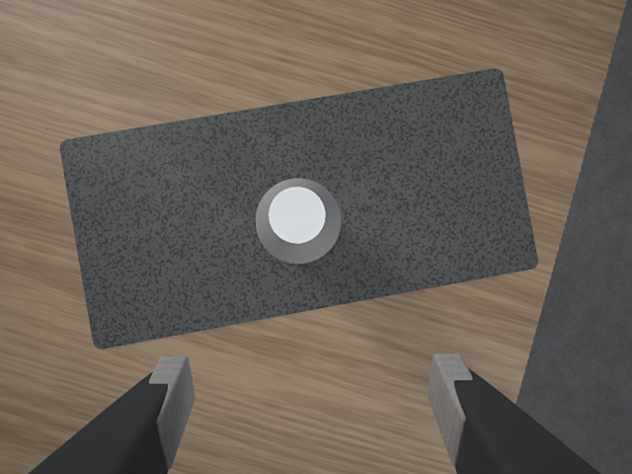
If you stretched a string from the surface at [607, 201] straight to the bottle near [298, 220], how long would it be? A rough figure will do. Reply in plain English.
approx 1373 millimetres
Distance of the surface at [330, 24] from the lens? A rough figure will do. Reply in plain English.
It's roughly 374 millimetres from the lens.
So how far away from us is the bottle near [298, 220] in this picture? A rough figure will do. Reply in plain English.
Around 200 millimetres.
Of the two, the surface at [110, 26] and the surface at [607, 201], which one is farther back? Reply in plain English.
The surface at [607, 201], it's more distant.
